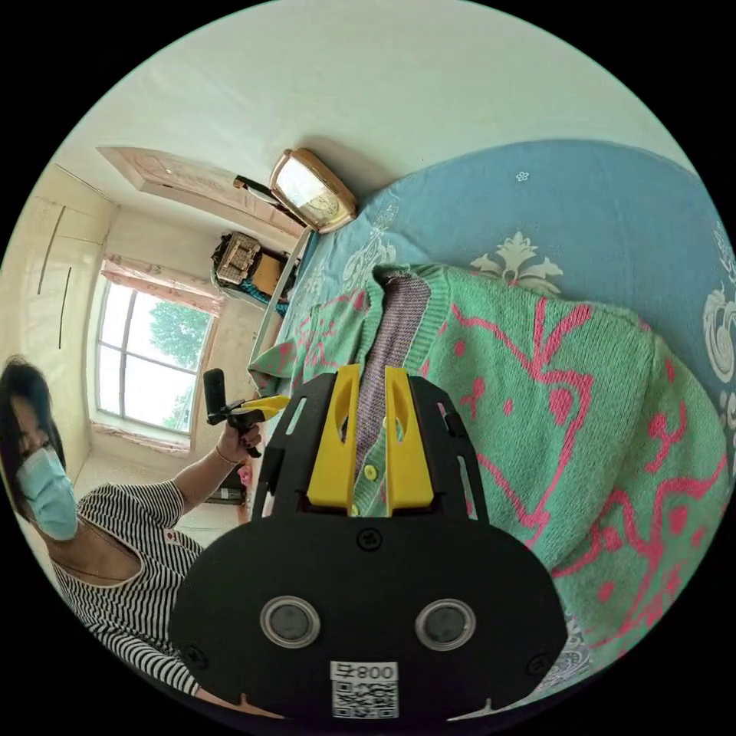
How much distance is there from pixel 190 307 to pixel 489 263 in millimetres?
3665

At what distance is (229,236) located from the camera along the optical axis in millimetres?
1850

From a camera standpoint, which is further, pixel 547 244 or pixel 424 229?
pixel 424 229

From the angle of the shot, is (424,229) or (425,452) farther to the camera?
(424,229)

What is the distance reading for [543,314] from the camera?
0.17m

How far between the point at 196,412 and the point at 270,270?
9.060ft

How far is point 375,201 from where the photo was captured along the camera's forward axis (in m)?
0.60

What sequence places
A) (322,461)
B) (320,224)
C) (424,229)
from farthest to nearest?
(320,224)
(424,229)
(322,461)

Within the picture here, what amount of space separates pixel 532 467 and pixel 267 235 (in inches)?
97.16

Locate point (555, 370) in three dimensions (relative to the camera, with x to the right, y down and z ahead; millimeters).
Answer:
(168, -3, 154)

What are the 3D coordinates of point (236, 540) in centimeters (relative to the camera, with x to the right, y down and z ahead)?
(-3.6, 4.4, 4.0)

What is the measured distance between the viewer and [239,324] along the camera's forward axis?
2934mm

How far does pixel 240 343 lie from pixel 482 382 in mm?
3615

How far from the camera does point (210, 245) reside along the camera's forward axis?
223.3 cm

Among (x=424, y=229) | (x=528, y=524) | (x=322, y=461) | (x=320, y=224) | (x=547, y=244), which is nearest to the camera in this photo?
(x=322, y=461)

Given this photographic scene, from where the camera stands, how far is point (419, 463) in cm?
7.0

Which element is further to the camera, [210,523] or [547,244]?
[210,523]

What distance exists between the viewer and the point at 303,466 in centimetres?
6.7

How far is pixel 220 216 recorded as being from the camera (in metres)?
1.43

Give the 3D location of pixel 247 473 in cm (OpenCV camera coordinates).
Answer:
(-213.2, 170.8, 311.0)

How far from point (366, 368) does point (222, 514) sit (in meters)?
4.39

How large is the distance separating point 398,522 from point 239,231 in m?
2.79

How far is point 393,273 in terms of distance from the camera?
37.6 cm
